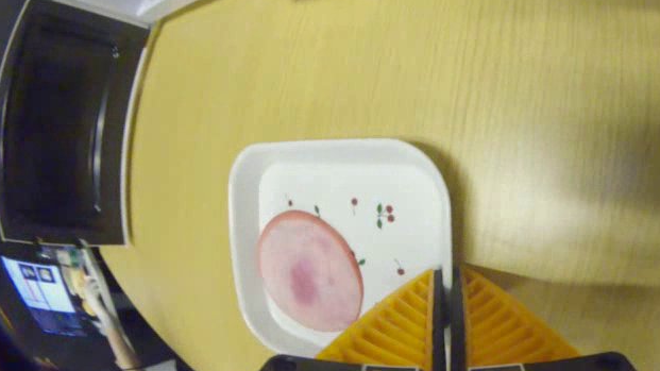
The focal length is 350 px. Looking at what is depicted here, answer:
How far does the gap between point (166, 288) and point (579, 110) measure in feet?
1.554

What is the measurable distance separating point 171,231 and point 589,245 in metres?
0.379

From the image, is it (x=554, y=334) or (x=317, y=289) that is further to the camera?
(x=317, y=289)

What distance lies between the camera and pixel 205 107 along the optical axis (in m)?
0.296

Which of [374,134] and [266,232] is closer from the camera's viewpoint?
[374,134]

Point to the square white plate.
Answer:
(403, 197)

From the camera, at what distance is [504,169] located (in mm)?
130

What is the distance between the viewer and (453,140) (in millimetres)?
145

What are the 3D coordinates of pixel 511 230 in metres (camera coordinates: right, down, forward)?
(0.075, 0.024, 0.129)

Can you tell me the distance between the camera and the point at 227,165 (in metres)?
0.266

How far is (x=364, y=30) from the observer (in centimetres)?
17.7

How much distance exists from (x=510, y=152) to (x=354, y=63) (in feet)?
0.344

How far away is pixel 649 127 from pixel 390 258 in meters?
0.137

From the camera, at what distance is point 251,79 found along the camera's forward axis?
248mm

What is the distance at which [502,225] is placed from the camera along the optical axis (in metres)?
0.131

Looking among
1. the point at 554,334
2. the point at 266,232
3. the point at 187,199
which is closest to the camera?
the point at 554,334

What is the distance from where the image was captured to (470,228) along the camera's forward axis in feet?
0.464

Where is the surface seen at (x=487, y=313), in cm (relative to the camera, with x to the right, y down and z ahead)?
(5.1, 5.3, 10.4)
